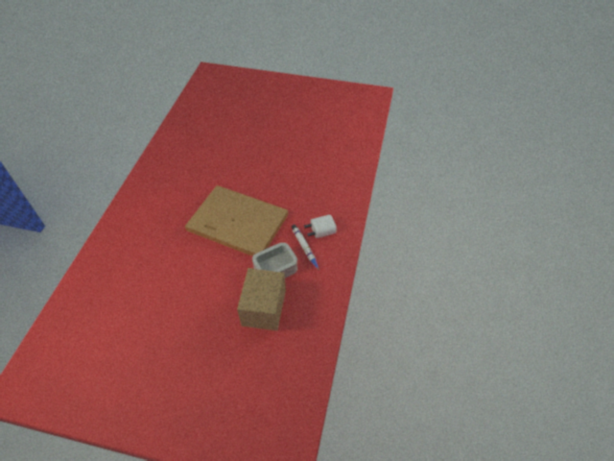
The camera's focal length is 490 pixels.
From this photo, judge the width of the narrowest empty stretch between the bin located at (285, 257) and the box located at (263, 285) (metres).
0.006 m
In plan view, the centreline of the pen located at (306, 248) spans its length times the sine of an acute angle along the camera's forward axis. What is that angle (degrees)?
65 degrees
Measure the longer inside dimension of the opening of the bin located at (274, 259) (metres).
0.062 m
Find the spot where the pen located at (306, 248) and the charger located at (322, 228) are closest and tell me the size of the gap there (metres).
0.009 m
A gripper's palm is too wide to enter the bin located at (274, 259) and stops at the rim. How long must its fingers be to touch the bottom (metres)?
0.024 m
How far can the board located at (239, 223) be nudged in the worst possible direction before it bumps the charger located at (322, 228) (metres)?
0.046 m
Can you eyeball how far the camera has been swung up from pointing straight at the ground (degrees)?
38 degrees
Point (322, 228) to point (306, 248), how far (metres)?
0.053 m
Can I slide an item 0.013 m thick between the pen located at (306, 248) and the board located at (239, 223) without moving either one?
yes
